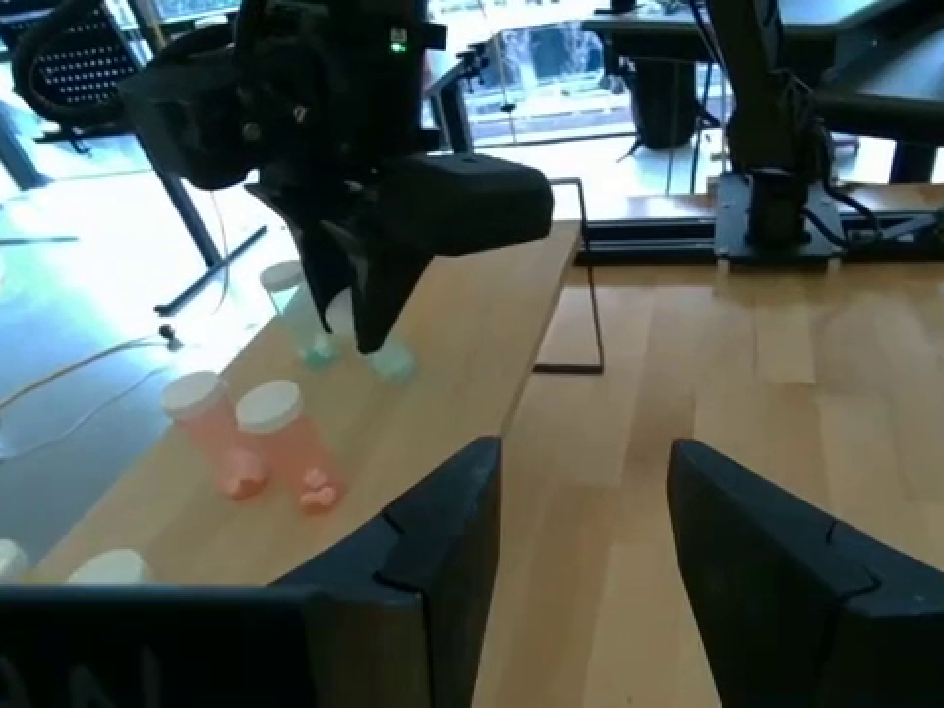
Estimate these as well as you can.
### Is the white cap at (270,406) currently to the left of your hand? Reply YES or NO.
YES

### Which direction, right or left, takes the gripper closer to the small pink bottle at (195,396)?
left

